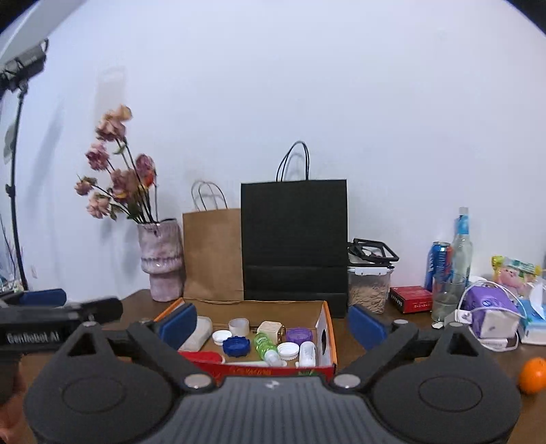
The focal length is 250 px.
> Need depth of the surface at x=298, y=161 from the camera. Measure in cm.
Around 64.3 centimeters.
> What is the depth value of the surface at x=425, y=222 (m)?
It's 0.598 meters away.
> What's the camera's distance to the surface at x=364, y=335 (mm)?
Around 113 millimeters.
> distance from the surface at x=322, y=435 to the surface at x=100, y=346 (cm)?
~6.8 centimeters
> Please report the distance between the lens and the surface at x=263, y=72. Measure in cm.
Around 60.6 centimeters.
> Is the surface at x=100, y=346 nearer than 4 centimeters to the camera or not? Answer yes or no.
No
